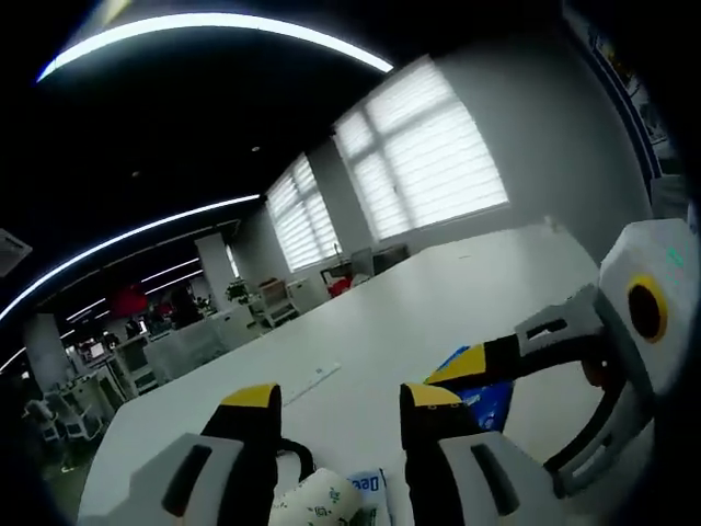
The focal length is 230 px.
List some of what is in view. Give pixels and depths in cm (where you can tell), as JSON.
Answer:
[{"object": "flat wipes pack", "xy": [369, 484]}, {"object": "patterned roll", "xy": [318, 502]}, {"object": "blue tissue packet", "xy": [482, 397], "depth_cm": 19.7}]

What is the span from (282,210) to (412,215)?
2.79m

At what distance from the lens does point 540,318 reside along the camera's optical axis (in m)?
0.10

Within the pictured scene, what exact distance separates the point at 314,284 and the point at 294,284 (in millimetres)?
372

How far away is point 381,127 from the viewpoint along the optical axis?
2296 millimetres

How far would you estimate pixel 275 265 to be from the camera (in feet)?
17.01

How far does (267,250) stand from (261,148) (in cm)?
273.5

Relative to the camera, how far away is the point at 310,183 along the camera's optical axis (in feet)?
11.51

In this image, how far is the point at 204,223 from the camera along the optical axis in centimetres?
447.0

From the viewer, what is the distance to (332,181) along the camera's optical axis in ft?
10.35

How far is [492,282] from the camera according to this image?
58.3 cm

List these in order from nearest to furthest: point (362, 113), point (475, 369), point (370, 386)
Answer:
point (475, 369)
point (370, 386)
point (362, 113)

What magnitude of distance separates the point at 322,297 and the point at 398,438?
3522 millimetres

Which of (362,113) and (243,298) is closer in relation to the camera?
(362,113)

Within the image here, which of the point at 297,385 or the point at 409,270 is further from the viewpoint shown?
the point at 409,270

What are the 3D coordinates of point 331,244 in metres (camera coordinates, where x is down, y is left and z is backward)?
(-0.543, 0.224, -3.650)

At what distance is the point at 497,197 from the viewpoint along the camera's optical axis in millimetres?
1717

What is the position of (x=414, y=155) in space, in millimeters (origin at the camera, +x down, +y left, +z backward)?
(-1338, -745, -2169)
